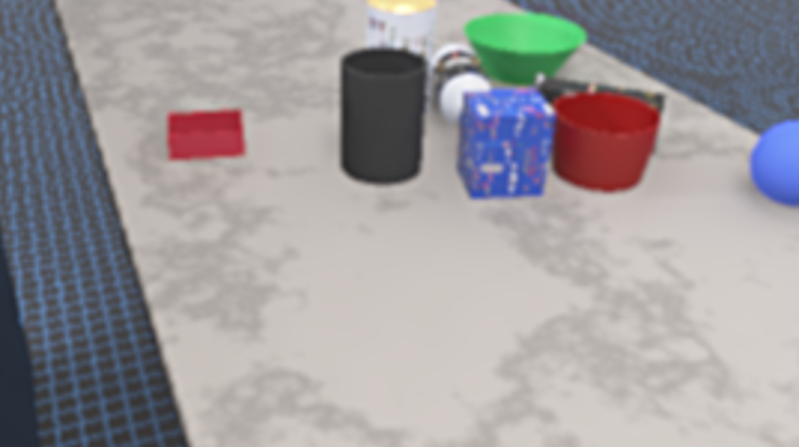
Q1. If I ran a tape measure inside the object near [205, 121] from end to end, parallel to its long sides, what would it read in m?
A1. about 0.067 meters

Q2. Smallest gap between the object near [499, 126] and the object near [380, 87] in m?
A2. about 0.031 meters

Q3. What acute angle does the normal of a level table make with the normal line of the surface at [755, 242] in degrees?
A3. about 0°

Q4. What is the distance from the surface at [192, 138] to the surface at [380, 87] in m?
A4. about 0.188 meters

